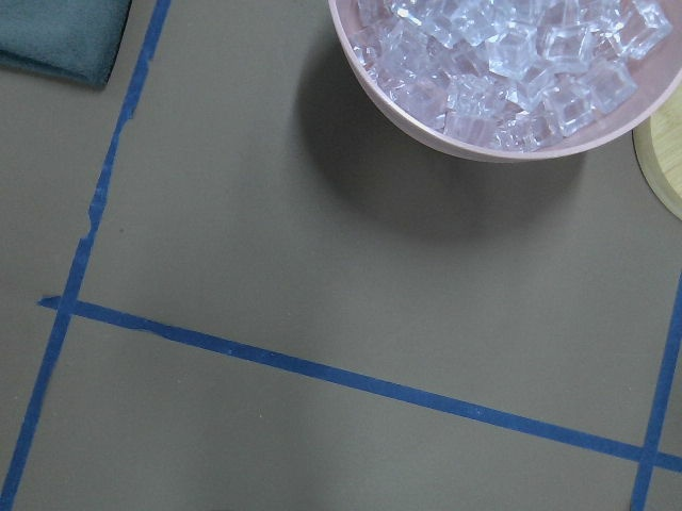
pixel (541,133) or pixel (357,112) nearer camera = Pixel (541,133).
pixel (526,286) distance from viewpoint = 13.2 inches.
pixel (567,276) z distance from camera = 13.3 inches.
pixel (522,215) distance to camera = 13.4 inches.
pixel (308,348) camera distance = 13.0 inches.
